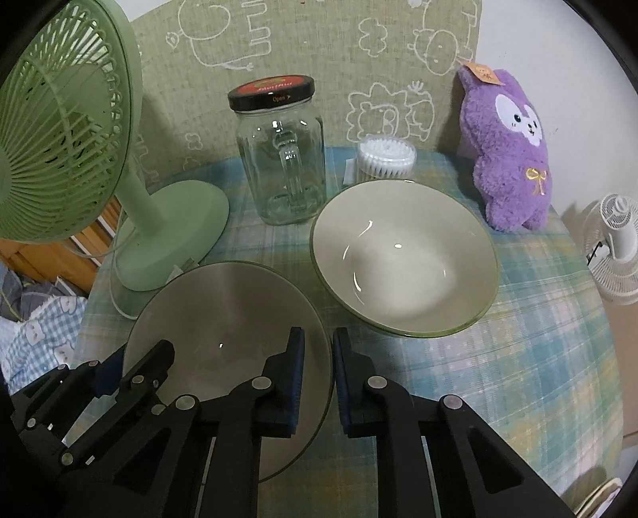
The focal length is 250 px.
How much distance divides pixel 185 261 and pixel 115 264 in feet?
0.368

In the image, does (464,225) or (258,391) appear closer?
(258,391)

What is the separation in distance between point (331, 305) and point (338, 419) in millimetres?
90

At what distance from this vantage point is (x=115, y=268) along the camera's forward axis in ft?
0.727

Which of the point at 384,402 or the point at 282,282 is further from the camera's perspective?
the point at 282,282

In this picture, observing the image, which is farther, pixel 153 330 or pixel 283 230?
pixel 283 230

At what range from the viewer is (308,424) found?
0.096m

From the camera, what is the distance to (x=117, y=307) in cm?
19.9

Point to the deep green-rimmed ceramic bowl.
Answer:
[402, 259]

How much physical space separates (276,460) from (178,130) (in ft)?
1.249

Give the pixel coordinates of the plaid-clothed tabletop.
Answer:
[538,338]

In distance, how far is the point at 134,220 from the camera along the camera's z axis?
214mm

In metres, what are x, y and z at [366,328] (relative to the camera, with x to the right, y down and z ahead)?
(0.038, 0.043, 0.185)

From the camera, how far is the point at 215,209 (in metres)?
0.256

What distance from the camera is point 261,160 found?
0.581 ft

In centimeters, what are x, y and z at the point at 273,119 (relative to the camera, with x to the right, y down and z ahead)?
(-3.3, -11.4, 15.5)

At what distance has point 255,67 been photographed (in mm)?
209

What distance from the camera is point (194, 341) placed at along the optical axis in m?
0.146

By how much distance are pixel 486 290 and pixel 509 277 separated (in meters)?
0.121
